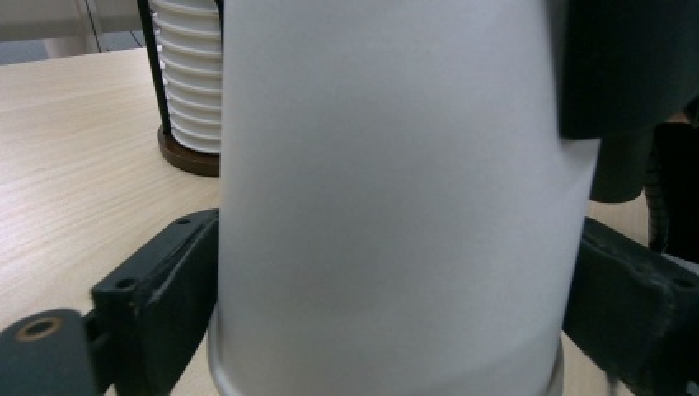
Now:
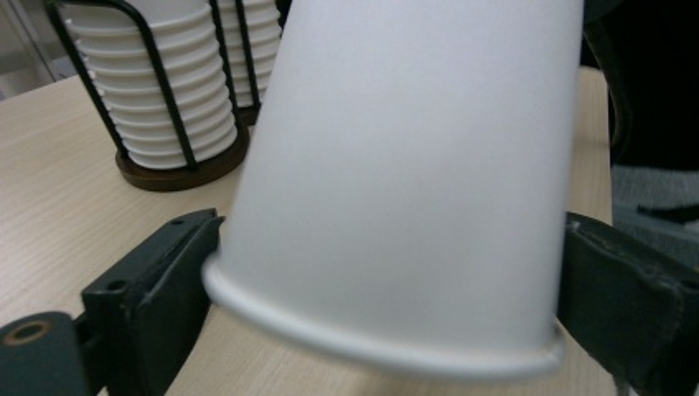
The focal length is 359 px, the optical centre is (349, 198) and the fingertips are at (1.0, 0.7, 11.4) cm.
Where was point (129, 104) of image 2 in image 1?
[188, 83]
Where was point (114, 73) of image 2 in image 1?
[182, 50]
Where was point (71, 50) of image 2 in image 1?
[147, 21]
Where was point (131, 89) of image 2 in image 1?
[194, 69]
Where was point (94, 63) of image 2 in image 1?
[165, 37]
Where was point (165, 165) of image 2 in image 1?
[207, 149]
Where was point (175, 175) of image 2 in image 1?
[214, 161]
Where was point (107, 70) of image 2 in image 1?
[177, 45]
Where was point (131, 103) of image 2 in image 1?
[190, 81]
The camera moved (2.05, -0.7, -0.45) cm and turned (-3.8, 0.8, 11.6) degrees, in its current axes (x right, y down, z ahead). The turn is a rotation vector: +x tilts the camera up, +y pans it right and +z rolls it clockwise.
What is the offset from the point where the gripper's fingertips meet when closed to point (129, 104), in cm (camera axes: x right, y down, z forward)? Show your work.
In image 1: (188, 83)
Lens distortion: small
With the camera's turn undone = (188, 83) rotated by (3.8, -0.8, -11.6) degrees = (156, 92)
Shift in x = 156 - 129 = 27 px
Pixels from centre = 156 - 349 = -193 px
Depth = (focal length * move right - pixels from centre * move ahead) / shift = (359 * 2.05 - (-193) * (-0.45)) / 27 = (735.95 - 86.85) / 27 = 649.1 / 27 = 24.0 cm
Right of the camera ≈ -14.9 cm
Down from the camera ≈ -6.3 cm
From the fingertips = (right, down, depth) - fingertips = (-14.9, -6.3, 24.0) - (1.0, 0.7, 11.4) = (-15.9, -7.0, 12.6) cm
Would the fingertips close on that exact spot? no
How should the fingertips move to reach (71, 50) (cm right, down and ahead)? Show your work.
In image 1: (147, 21)
Lens distortion: small
With the camera's turn undone = (147, 21) rotated by (3.8, -0.8, -11.6) degrees = (98, 36)
Shift in x = 98 - 71 = 27 px
Pixels from centre = 98 - 349 = -251 px
Depth = (focal length * move right - pixels from centre * move ahead) / shift = (359 * 2.05 - (-251) * (-0.45)) / 27 = (735.95 - 112.95) / 27 = 623 / 27 = 23.1 cm
Right of the camera ≈ -18.1 cm
Down from the camera ≈ -9.6 cm
From the fingertips = (right, down, depth) - fingertips = (-18.1, -9.6, 23.1) - (1.0, 0.7, 11.4) = (-19.1, -10.3, 11.7) cm
Would the fingertips close on that exact spot? no
